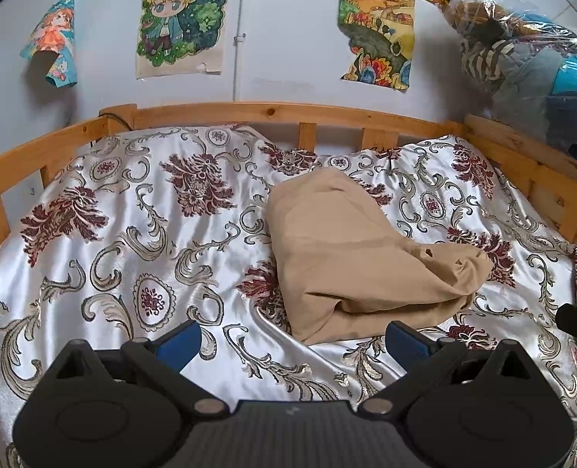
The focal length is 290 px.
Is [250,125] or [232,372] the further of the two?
[250,125]

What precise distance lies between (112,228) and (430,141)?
2.729 ft

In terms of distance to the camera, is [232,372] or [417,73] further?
[417,73]

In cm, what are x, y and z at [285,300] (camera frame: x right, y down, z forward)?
(-0.3, 7.3, 31.2)

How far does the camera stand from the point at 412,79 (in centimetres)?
80.1

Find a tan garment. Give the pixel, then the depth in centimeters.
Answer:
[353, 256], 31.8 centimeters

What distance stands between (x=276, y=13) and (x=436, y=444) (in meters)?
0.934

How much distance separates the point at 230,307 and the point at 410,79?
0.899 meters

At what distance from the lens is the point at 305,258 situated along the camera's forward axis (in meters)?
0.330

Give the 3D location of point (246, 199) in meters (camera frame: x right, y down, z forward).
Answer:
(-0.086, -0.070, 0.584)

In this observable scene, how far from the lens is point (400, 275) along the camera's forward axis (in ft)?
0.974

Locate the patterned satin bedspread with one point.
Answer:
(136, 233)

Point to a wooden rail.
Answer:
(275, 115)

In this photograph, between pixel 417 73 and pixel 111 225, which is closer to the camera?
pixel 111 225

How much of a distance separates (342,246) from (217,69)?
2.234 ft

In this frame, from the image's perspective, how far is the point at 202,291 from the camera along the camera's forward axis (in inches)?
13.94

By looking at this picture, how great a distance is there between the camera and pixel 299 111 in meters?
0.757

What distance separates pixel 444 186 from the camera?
638 millimetres

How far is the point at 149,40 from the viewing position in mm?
633

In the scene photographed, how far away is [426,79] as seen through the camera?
0.801 metres
